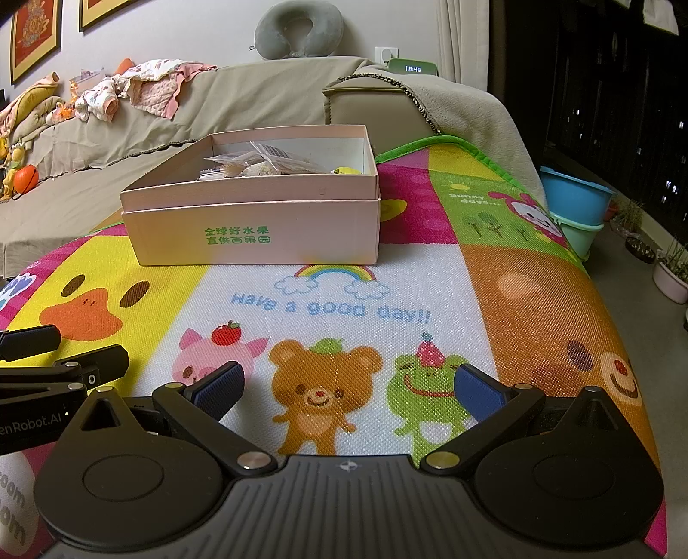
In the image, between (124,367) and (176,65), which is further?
(176,65)

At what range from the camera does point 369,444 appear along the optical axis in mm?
127

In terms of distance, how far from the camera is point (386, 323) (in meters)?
0.185

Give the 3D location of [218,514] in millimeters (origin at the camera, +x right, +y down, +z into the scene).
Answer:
(-21, 37, 40)

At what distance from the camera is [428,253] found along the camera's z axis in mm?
244

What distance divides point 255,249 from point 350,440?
0.491ft

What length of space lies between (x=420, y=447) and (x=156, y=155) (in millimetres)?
1153

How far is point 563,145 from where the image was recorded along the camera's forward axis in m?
2.413

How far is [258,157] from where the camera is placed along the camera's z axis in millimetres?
300

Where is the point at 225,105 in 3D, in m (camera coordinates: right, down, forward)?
(-0.425, -0.632, 0.911)

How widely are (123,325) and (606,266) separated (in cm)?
175.2

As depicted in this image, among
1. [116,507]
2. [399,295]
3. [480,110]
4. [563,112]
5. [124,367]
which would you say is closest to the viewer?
[116,507]

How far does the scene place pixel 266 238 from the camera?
0.217 m

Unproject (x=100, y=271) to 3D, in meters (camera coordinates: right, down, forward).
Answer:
(-0.231, -0.017, 0.231)

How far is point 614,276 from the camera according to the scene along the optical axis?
1.134m

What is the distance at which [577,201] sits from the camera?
2.773ft

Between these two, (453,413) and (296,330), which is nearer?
(453,413)

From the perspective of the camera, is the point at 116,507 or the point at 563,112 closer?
the point at 116,507

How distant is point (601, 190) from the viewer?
79.8 cm

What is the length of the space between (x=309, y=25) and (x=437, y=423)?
1.277 metres

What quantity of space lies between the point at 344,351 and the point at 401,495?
0.123 m

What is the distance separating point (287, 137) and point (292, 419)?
1.066 ft

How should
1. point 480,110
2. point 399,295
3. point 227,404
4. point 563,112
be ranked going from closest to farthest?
point 227,404
point 399,295
point 480,110
point 563,112
